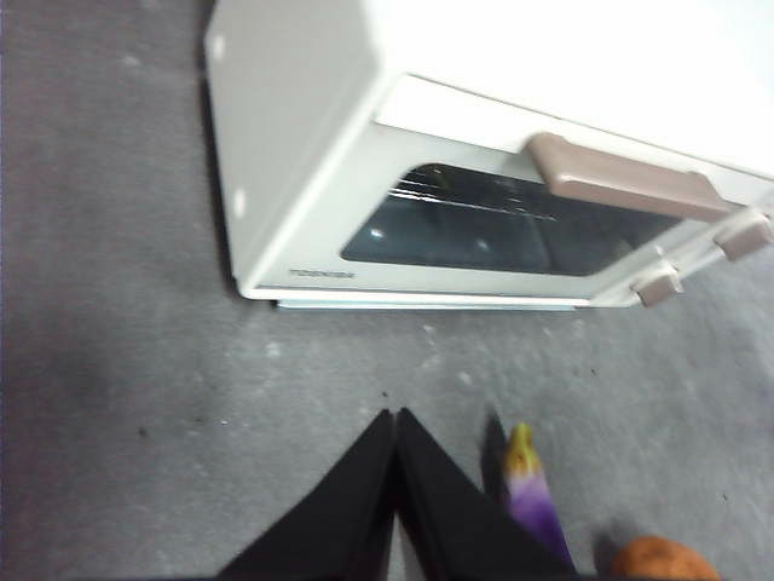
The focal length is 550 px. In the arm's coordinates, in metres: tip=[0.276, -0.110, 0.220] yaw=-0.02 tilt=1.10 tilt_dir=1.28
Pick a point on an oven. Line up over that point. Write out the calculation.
Oven: at (302, 157)
Spot straight below the gripper: below the image
Offset right in the image: about -0.022 m
Offset up in the image: about 0.140 m
Image right, in the arm's axes = (cos(yaw), sin(yaw)) = (cos(-0.02), sin(-0.02)) = (1.000, -0.020)
Image up, in the arm's axes = (-sin(yaw), cos(yaw)) = (0.020, 1.000)
Move = offset right * image right + offset up * image up = -0.022 * (1.000, -0.020) + 0.140 * (0.020, 1.000) = (-0.019, 0.140) m
Target = tip + move = (0.276, -0.110) + (-0.019, 0.140) = (0.257, 0.030) m
Length of the move = sqrt((-0.019)^2 + 0.140^2) = 0.141 m
Lined up to begin with (within 0.02 m)? 0.141 >= 0.02, so no
